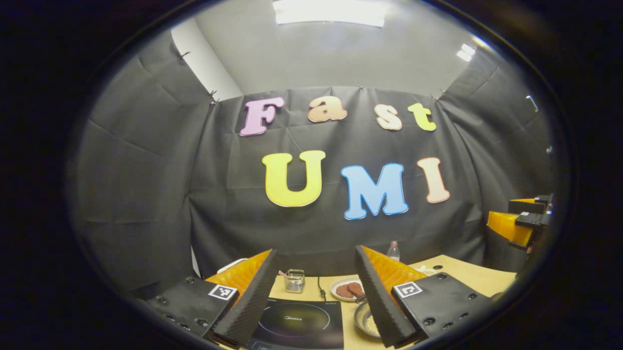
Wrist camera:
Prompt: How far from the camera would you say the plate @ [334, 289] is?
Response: approx. 54.0 centimeters

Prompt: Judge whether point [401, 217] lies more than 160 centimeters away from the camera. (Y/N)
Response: N

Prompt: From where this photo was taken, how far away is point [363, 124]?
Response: approx. 94.4 centimeters

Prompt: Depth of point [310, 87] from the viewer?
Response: approx. 111.8 centimeters

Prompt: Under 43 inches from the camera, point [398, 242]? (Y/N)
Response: Y

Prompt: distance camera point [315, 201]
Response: approx. 81.5 centimeters

